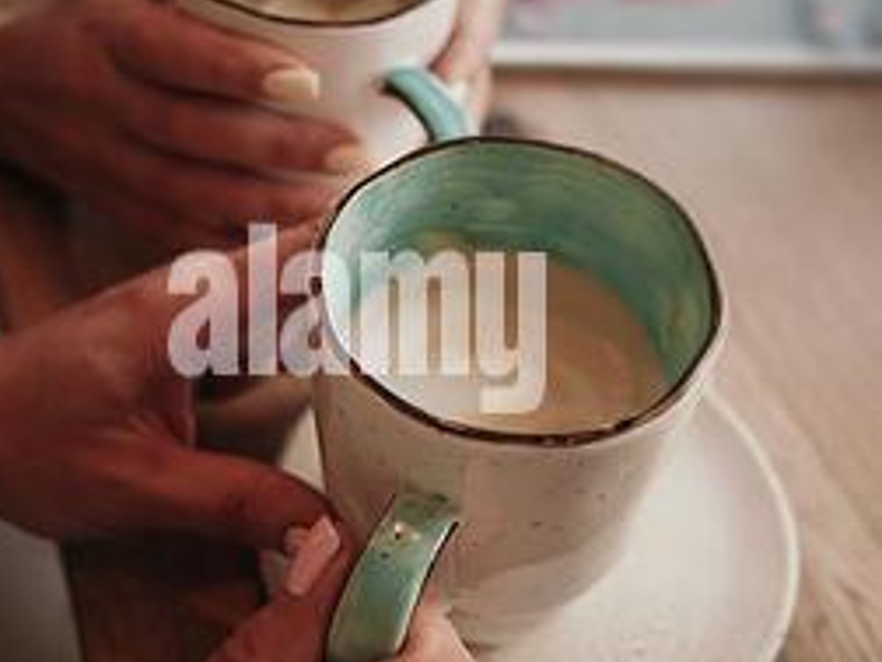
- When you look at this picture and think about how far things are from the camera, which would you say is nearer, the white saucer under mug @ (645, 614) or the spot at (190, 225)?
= white saucer under mug @ (645, 614)
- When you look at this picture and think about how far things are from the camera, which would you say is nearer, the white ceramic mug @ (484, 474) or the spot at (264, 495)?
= white ceramic mug @ (484, 474)
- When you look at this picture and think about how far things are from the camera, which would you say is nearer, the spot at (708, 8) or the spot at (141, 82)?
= spot at (141, 82)
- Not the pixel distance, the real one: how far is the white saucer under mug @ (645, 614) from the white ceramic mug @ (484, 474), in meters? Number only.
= 0.099
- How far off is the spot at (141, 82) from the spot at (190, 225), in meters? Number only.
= 0.047
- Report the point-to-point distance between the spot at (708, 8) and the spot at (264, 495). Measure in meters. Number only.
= 0.334
